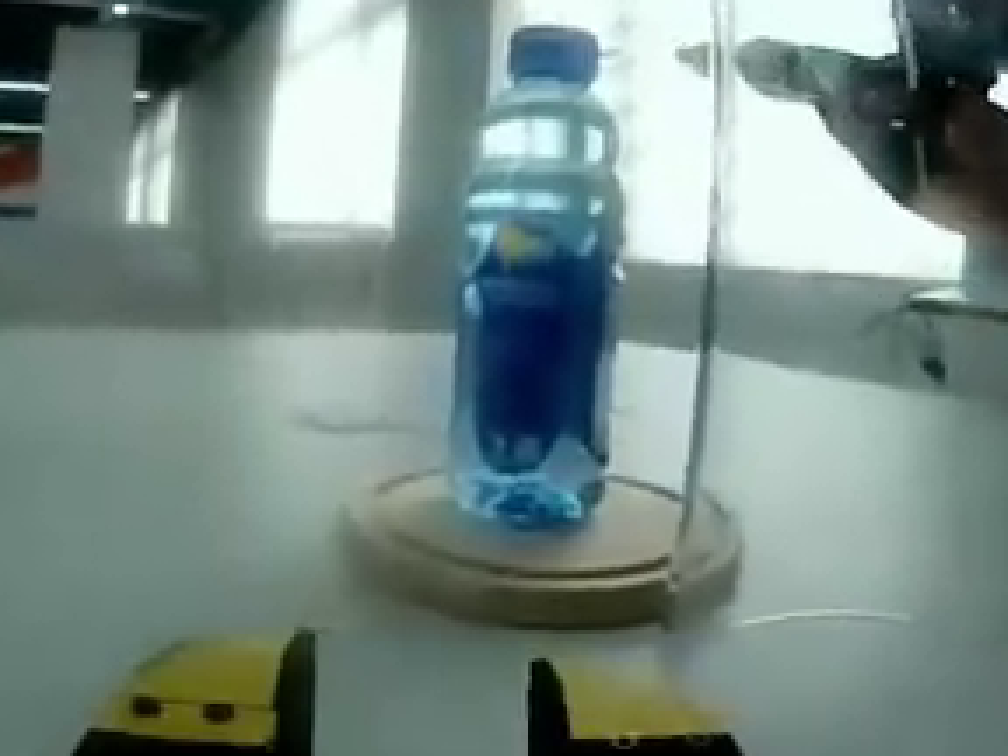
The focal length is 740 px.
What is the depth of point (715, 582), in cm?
27.5
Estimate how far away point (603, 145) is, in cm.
29.5
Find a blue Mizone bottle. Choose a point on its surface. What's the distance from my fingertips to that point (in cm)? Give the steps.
Where the fingertips would meet: pixel (436, 608), depth ≈ 12.4 cm
Blue Mizone bottle: pixel (540, 292), depth ≈ 29.1 cm
Forward = object depth - fingertip depth = 29.1 - 12.4 = 16.7 cm
Right of the fingertips ≈ 3.8 cm
Down from the fingertips ≈ -6.3 cm
Straight-line distance = √(forward² + right² + down²) = √(16.7² + 3.8² + (-6.3)²) = 18.2 cm
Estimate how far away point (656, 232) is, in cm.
186.1
